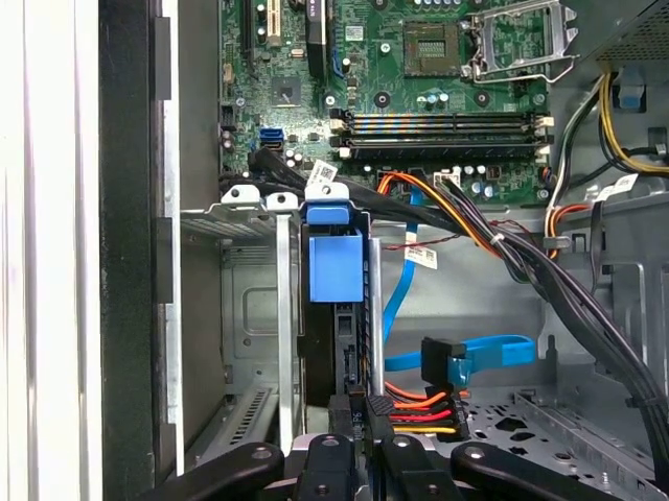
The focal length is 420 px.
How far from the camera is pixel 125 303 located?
148 millimetres

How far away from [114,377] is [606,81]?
1.180ft

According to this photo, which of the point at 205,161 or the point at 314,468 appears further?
the point at 205,161

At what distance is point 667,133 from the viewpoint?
32.2 cm

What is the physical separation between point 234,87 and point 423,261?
19.0cm

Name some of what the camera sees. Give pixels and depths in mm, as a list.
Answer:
- drive cage (250, 313): 317 mm
- disk (338, 313): 170 mm

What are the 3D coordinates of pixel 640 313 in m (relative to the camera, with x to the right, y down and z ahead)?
(0.169, 0.031, 0.225)

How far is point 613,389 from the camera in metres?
0.25

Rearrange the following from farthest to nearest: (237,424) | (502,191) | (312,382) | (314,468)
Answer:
(502,191) > (237,424) > (312,382) > (314,468)

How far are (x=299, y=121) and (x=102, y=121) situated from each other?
178 millimetres

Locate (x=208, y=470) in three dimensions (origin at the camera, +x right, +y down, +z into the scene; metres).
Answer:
(-0.030, 0.052, 0.101)

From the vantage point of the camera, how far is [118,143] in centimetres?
14.9

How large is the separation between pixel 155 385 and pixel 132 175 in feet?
0.25

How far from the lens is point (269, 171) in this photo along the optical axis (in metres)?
0.26

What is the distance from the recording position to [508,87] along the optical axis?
0.31 metres

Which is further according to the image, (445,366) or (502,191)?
(502,191)

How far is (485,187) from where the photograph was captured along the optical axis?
30.8cm

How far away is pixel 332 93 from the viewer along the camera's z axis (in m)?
0.31
